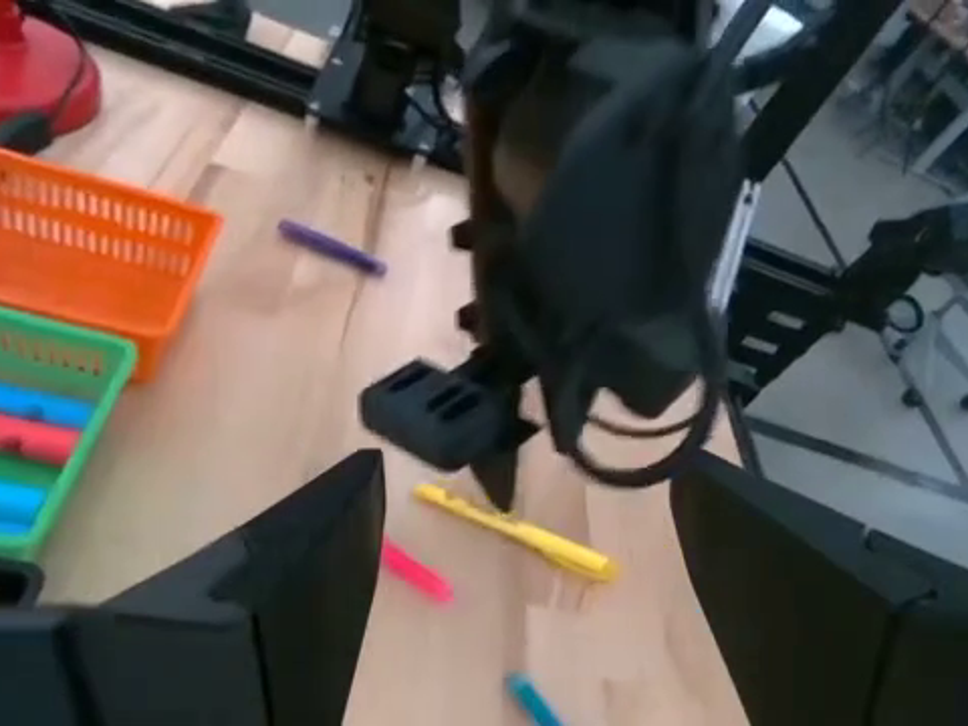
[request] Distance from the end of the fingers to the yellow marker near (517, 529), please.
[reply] Roughly 12.0 inches.
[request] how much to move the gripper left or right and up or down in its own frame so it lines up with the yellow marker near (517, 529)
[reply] 0.6 inches right / 6.9 inches down.
